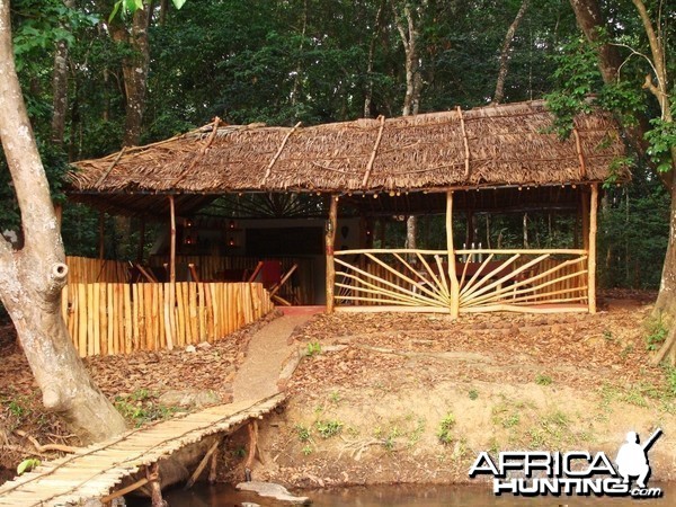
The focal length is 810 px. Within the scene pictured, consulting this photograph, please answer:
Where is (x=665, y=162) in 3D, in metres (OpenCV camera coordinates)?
(4.09, -1.13, 10.07)

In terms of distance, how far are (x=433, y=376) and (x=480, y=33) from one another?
13.4 metres

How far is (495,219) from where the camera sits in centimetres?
2186

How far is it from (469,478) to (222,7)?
1420cm

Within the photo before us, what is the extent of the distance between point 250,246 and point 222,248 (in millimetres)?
655

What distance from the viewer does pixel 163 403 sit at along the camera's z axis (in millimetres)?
9117

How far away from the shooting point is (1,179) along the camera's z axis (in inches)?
419

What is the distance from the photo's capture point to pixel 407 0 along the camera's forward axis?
1716cm

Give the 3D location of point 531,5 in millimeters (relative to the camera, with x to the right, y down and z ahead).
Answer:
(4356, -5600, 18188)

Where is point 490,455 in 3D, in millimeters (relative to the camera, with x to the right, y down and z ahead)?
(1634, 2164, 8633)

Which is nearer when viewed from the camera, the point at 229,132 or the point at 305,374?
the point at 305,374

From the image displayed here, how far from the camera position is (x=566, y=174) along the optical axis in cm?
1127

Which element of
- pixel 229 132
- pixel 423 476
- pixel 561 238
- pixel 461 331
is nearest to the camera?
pixel 423 476

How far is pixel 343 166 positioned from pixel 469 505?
608 centimetres

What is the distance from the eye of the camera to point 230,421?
25.2ft

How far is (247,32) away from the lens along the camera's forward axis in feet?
63.2

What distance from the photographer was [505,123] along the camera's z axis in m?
12.8

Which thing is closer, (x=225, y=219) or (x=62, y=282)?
(x=62, y=282)

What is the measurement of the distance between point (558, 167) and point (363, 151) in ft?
9.80

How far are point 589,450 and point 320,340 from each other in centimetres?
365

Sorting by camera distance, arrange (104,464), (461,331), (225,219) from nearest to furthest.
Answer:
(104,464)
(461,331)
(225,219)

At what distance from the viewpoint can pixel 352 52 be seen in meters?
18.8
